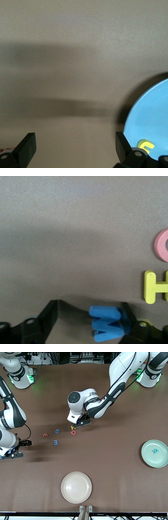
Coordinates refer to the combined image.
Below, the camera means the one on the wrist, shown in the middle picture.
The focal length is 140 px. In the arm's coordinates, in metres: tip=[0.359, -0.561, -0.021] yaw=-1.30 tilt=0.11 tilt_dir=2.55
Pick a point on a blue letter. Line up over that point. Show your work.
Blue letter: at (106, 323)
Where the gripper would land: (88, 310)
Offset right in the picture ≈ 0.021 m
Offset up in the picture ≈ 0.001 m
Picture right, in the arm's axes = (cos(yaw), sin(yaw)) = (cos(-1.30), sin(-1.30)) = (0.267, -0.964)
Picture up, in the arm's axes = (-sin(yaw), cos(yaw)) = (0.964, 0.267)
Move = offset right * picture right + offset up * picture up = 0.021 * (0.267, -0.964) + 0.001 * (0.964, 0.267) = (0.007, -0.020) m
Target = tip + move = (0.359, -0.561) + (0.007, -0.020) = (0.366, -0.581) m
Length of the move = sqrt(0.007^2 + (-0.020)^2) = 0.021 m
Lined up before the move (within 0.02 m)? 0.021 >= 0.02, so no
